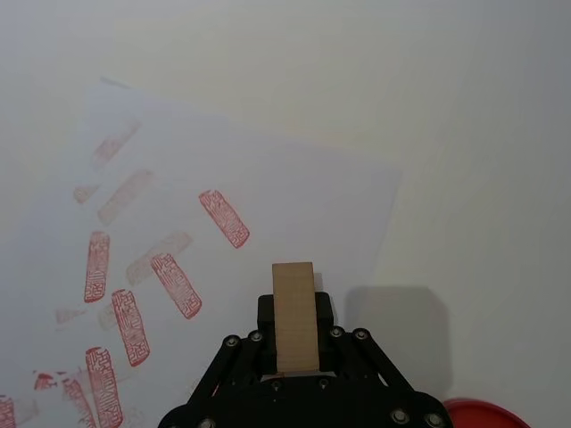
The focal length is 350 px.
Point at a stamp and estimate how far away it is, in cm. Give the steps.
Position in the image: (212, 201)
Edge pixels: (216, 224), (234, 210)
Apparent size = √((234 − 216)² + (224 − 210)²) = 23 px
Physical size ≈ 1.3 cm
Depth = focal length × physical size / apparent size = 350 × 1.3 / 23 = 19.8 cm
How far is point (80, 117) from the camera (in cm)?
24.0
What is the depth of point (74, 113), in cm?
24.2
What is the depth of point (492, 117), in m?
0.213
